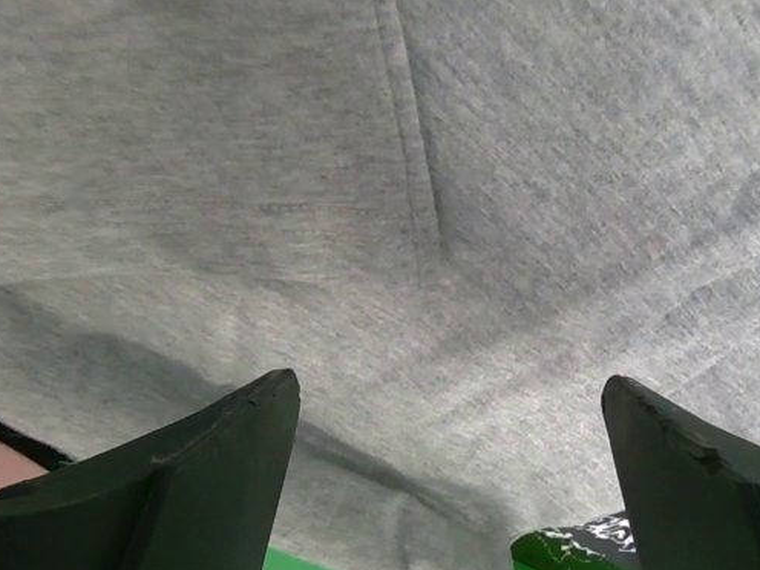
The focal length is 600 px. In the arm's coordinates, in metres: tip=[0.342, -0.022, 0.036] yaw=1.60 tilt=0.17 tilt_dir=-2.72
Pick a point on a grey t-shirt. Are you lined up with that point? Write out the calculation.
Grey t-shirt: at (461, 181)
Going straight down, the gripper lands at: (458, 320)
Error right in the image ~ 0.000 m
Error up in the image ~ 0.045 m
Image right, in the arm's axes = (cos(yaw), sin(yaw)) = (cos(1.60), sin(1.60)) = (-0.029, 1.000)
Image up, in the arm's axes = (-sin(yaw), cos(yaw)) = (-1.000, -0.029)
Move = error right * image right + error up * image up = 0.000 * (-0.029, 1.000) + 0.045 * (-1.000, -0.029) = (-0.045, -0.001) m
Target = tip + move = (0.342, -0.022) + (-0.045, -0.001) = (0.297, -0.023) m
Distance to move = sqrt((-0.045)**2 + (-0.001)**2) = 0.045 m
Lined up (within 0.02 m)? 0.045 >= 0.02, so no
